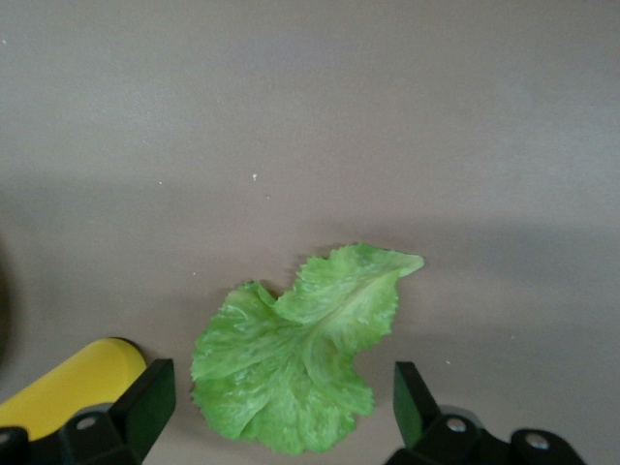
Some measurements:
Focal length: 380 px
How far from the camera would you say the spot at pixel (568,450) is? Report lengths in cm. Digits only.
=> 9.3
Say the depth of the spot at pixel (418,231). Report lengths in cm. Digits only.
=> 22.8
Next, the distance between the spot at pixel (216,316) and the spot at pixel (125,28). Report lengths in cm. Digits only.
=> 17.9
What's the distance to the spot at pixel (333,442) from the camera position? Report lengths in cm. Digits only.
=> 25.0
